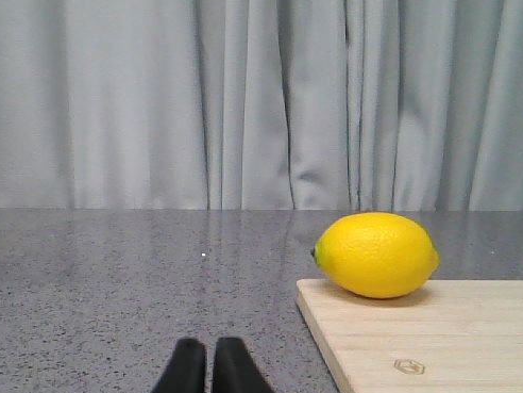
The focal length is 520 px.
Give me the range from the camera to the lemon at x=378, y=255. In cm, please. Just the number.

37.6

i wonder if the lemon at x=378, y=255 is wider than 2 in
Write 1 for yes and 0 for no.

1

